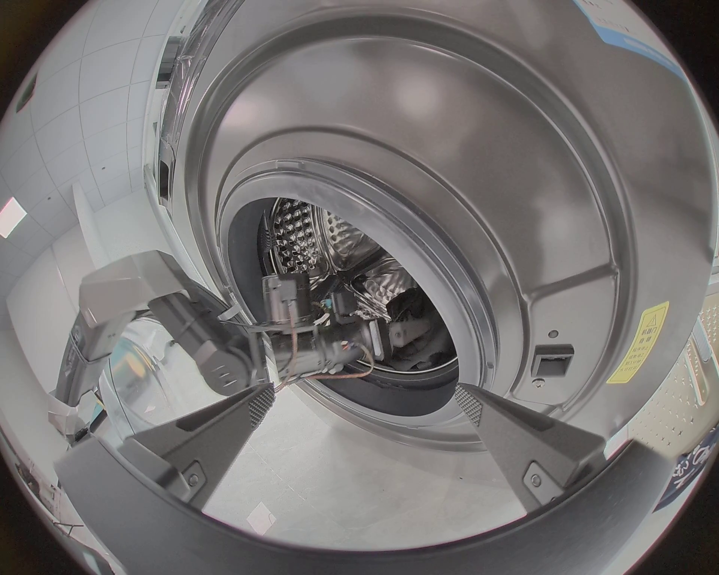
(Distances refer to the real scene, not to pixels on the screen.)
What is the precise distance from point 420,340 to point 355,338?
112mm

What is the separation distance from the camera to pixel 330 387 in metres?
0.29

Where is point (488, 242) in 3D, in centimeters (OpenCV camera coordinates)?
(5.2, -1.8, 6.9)

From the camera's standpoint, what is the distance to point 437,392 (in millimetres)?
200

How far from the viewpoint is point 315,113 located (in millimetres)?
70

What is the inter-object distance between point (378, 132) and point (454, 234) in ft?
0.17

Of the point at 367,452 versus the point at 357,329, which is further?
the point at 367,452

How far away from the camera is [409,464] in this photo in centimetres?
35.8

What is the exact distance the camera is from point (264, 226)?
0.730ft

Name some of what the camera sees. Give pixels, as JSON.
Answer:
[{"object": "yellow label", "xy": [636, 340]}, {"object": "door latch", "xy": [552, 363]}]

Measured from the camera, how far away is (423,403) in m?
0.20

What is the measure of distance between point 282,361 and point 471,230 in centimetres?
20.7

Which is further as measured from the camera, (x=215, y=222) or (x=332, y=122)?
(x=215, y=222)

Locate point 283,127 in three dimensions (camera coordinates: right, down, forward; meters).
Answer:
(-0.041, -0.086, 0.082)

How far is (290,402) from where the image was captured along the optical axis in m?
0.70

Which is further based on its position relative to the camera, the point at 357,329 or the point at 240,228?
the point at 357,329

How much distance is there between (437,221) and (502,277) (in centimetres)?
3.8

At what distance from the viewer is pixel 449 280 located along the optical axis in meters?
0.08
